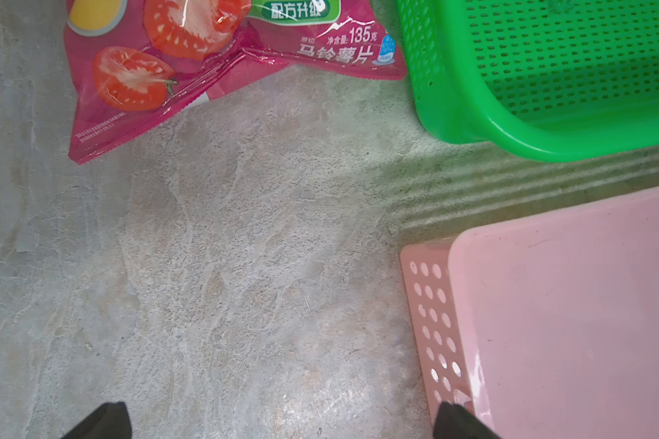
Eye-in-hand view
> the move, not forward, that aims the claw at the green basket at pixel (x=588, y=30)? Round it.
right: 27 centimetres; up: 10 centimetres
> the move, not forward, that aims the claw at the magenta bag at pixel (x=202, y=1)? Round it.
left: 4 centimetres; up: 11 centimetres
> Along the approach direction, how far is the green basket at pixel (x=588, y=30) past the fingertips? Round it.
about 28 centimetres
